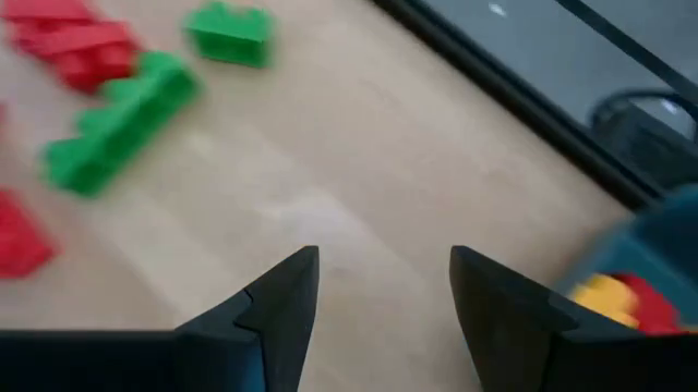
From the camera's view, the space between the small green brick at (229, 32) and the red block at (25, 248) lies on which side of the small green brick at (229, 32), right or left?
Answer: left
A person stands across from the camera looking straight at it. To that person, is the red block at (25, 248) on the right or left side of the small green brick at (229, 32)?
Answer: right
